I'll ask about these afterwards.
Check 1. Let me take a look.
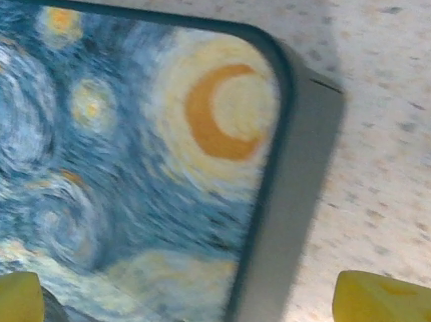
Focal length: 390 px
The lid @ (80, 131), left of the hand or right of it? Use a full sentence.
The lid @ (80, 131) lies to the gripper's left.

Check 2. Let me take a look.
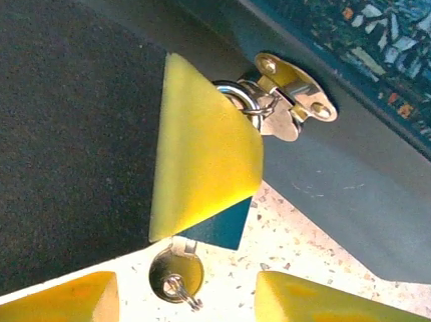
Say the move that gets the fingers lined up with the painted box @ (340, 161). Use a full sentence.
To face the painted box @ (340, 161) head-on, the hand should translate 0.04 m right and 0.02 m up.

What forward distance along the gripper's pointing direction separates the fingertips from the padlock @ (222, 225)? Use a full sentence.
In the gripper's forward direction, the gap from the tips to the padlock @ (222, 225) measures 0.01 m.

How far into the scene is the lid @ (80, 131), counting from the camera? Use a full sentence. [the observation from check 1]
Looking through the camera, the lid @ (80, 131) is about 0.10 m away.

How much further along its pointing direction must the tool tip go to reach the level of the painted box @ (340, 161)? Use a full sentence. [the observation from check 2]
Measured along the approach axis, the fingertips are short of the painted box @ (340, 161) by 0.03 m.

